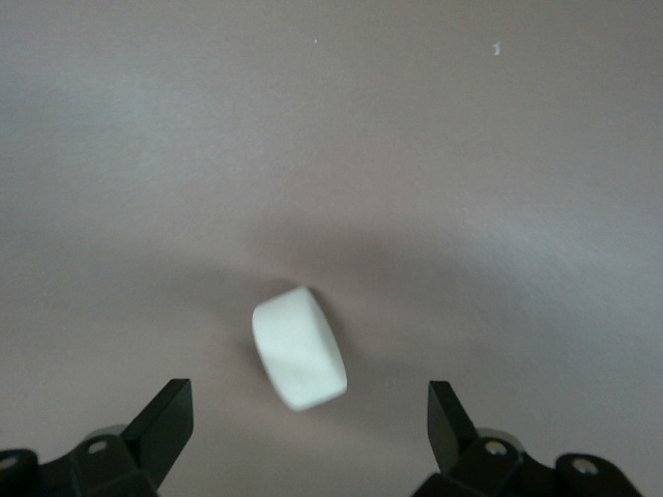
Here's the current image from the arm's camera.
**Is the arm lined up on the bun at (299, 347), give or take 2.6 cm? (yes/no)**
Yes.

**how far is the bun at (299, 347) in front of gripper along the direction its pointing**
4.5 cm.

